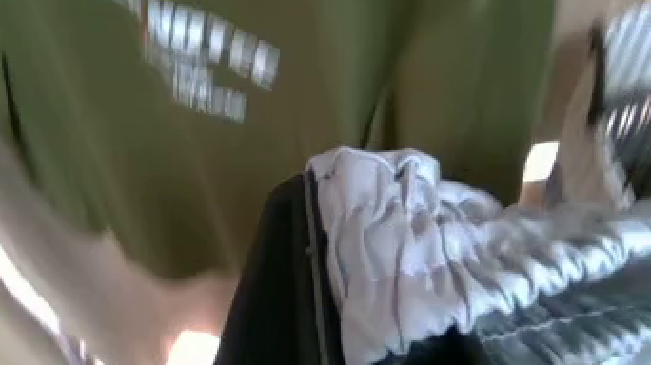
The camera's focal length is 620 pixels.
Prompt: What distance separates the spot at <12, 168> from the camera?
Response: 62cm.

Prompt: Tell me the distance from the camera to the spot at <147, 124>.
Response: 48cm.

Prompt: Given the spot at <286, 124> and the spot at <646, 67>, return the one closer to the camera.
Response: The spot at <286, 124>.

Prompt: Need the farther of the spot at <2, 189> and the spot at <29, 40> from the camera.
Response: The spot at <2, 189>.

